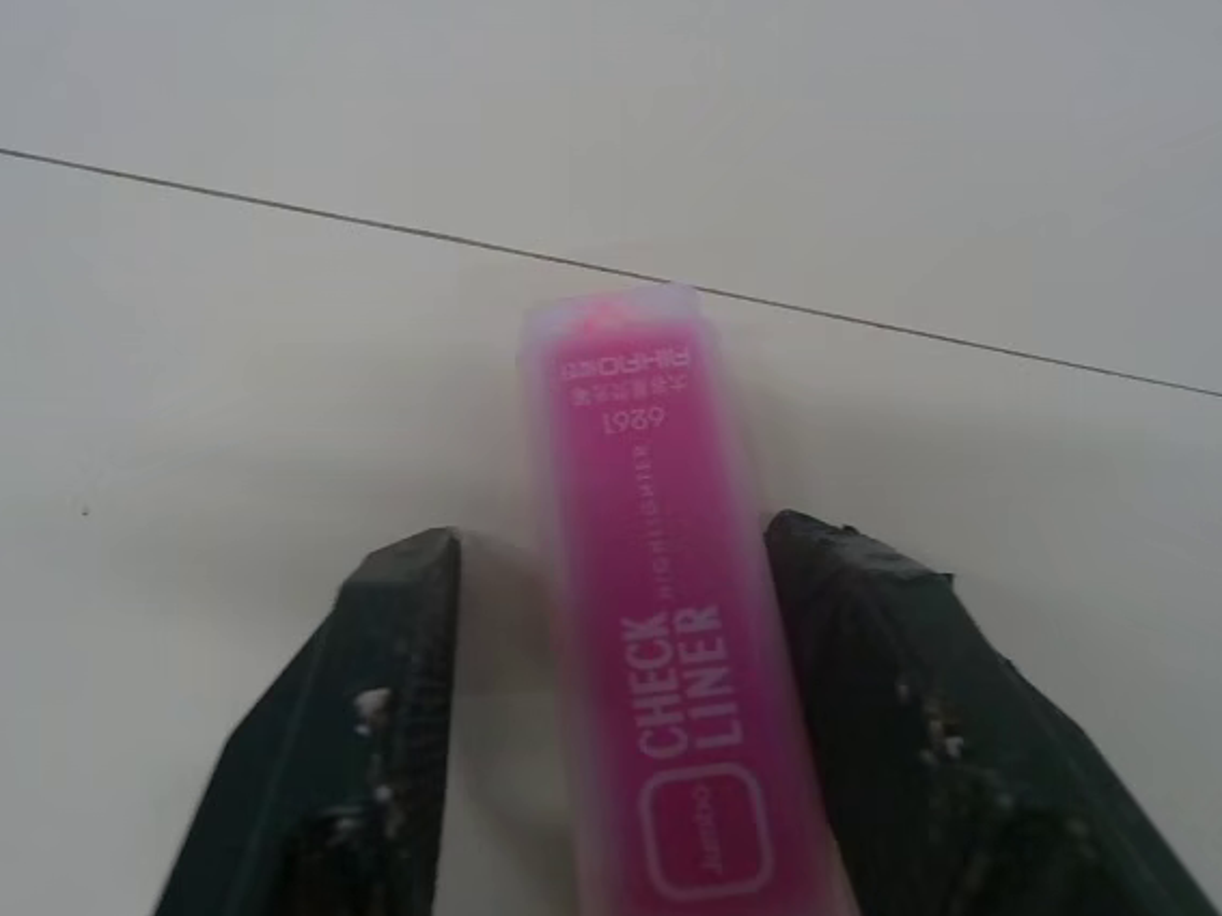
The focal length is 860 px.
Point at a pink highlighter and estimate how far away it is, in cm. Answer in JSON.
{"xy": [710, 876], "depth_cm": 7.7}
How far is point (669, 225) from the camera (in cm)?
11.9
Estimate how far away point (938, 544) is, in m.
0.100
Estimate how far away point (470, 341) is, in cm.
11.2
